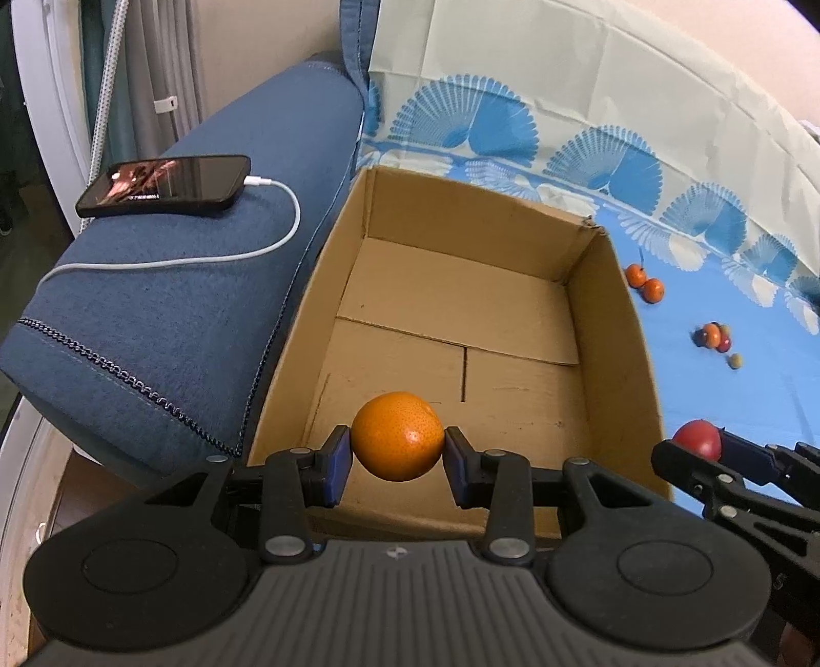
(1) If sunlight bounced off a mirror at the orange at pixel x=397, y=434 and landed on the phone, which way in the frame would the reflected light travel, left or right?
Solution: left
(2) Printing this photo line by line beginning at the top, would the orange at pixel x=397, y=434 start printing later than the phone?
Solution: yes
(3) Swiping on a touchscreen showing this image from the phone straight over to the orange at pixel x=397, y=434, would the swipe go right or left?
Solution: right
